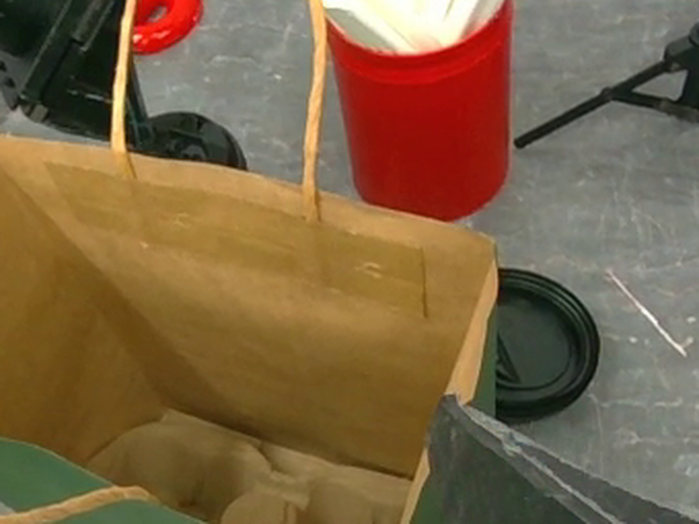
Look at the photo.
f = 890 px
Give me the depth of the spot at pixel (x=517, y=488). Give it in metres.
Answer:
0.116
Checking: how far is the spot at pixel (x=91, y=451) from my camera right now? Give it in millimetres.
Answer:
490
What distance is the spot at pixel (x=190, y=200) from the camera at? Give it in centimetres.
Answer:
32.5
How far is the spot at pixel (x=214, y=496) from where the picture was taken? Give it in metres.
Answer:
0.505
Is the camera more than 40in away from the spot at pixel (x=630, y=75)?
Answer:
No.
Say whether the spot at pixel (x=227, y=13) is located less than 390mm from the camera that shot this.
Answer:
No.
